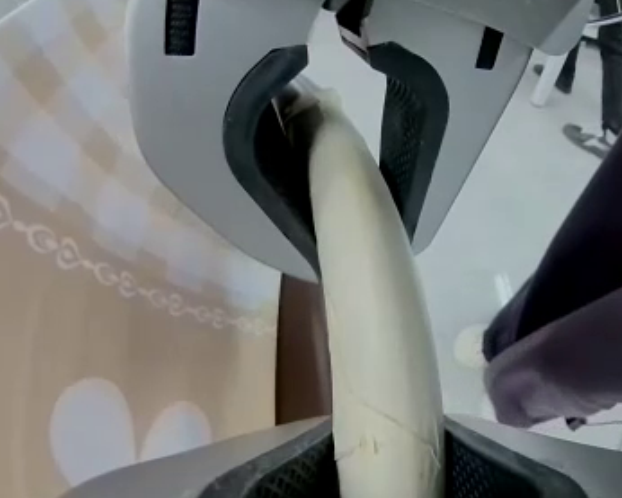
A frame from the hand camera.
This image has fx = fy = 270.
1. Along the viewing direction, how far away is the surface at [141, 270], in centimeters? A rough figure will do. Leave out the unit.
25
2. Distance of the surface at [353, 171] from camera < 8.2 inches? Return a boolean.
True
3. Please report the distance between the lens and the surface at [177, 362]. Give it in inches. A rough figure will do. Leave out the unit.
11
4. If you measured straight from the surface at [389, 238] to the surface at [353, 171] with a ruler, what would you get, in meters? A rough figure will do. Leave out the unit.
0.03
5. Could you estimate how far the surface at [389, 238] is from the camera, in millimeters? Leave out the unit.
92
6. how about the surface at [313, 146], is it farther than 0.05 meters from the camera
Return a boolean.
True
